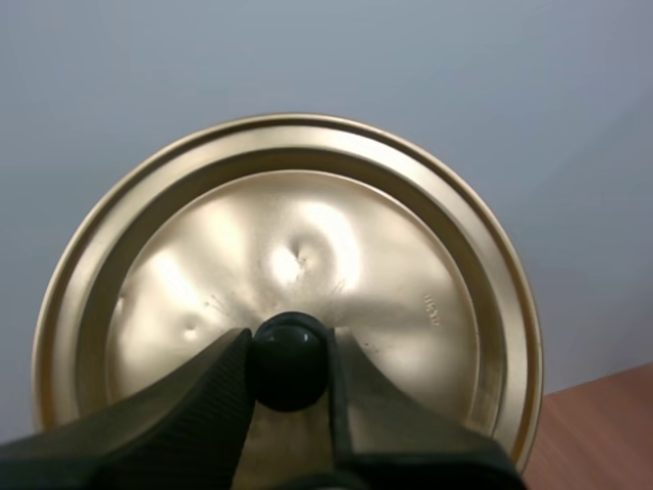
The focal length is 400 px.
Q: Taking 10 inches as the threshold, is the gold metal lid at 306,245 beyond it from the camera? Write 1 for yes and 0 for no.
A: 0
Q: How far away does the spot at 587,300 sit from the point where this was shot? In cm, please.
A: 51.9 centimeters
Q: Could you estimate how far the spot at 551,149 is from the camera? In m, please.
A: 0.383 meters
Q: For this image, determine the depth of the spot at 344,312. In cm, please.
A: 14.6 centimeters
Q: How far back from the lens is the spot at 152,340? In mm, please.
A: 144 millimeters
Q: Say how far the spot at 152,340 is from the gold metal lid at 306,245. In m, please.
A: 0.066 meters
